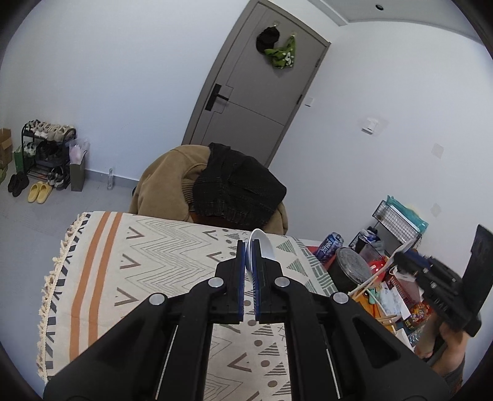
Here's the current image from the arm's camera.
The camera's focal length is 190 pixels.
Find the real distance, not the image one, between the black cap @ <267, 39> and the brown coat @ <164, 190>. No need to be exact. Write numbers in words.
one hundred forty-seven centimetres

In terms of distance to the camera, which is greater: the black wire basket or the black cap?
the black cap

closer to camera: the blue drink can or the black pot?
the black pot

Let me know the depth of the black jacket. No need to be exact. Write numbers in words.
sixty centimetres

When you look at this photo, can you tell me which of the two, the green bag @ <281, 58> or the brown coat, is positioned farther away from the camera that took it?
the green bag

